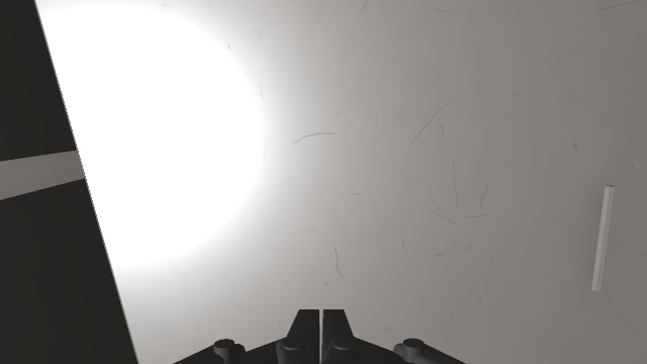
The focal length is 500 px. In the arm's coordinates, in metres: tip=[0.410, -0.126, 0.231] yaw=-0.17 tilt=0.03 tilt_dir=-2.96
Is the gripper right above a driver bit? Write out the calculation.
Driver bit: pixel (602, 238)
Spot straight below the gripper: (333, 226)
Error right in the image ≈ 0.140 m
Error up in the image ≈ -0.005 m
Image right, in the arm's axes = (cos(yaw), sin(yaw)) = (cos(-0.17), sin(-0.17)) = (0.986, -0.169)
Image up, in the arm's axes = (-sin(yaw), cos(yaw)) = (0.169, 0.986)
Move = error right · image right + error up · image up = 0.140 · (0.986, -0.169) + (-0.005) · (0.169, 0.986) = (0.137, -0.029) m
Target = tip + move = (0.410, -0.126) + (0.137, -0.029) = (0.547, -0.155) m
Length of the move = √(0.137² + (-0.029)²) = 0.140 m
Lined up (within 0.02 m)? 0.140 ≥ 0.02, so no
